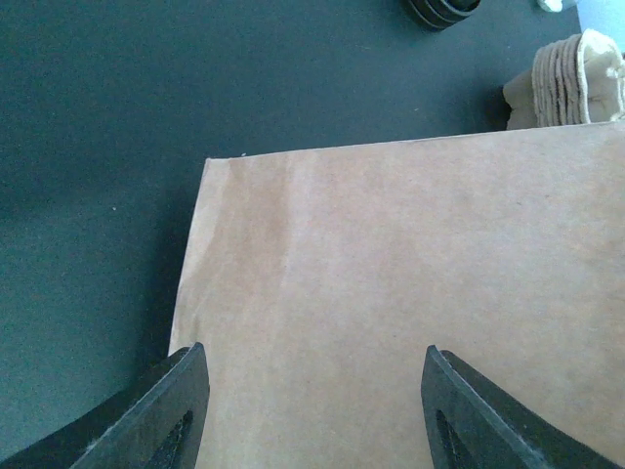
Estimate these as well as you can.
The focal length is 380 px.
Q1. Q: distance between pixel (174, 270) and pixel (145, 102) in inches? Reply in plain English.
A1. Best guess: 3.5in.

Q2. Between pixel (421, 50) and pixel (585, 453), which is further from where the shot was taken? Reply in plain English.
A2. I think pixel (421, 50).

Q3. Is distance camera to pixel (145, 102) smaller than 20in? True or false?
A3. True.

